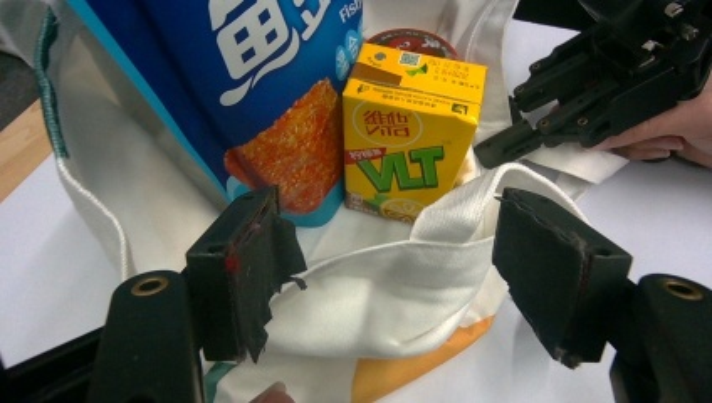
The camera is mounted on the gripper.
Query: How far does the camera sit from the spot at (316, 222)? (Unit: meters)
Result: 0.243 meters
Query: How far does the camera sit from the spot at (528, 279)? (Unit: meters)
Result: 0.087 meters
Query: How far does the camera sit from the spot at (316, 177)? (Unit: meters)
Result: 0.207 meters
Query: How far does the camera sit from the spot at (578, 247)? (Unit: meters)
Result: 0.071 meters
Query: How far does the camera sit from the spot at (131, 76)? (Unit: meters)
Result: 0.100 meters
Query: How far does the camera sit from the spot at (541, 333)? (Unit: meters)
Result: 0.081 meters
